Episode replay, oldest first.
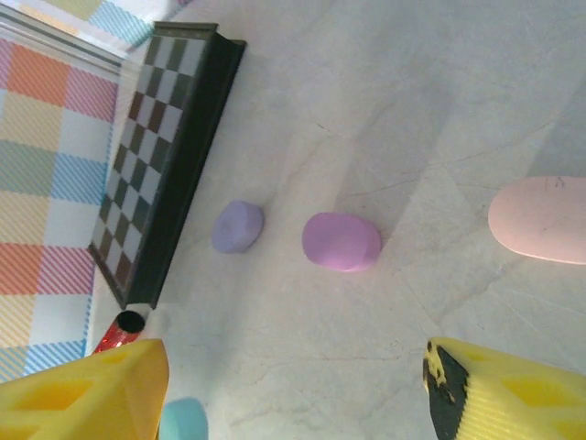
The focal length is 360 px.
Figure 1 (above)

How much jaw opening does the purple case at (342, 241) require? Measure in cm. 4.1 cm
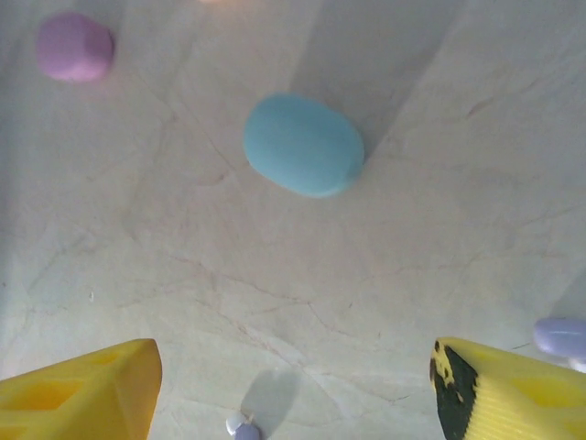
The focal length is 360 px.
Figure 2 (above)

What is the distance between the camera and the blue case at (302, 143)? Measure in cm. 16.1 cm
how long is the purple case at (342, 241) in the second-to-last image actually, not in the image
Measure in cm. 5.9 cm
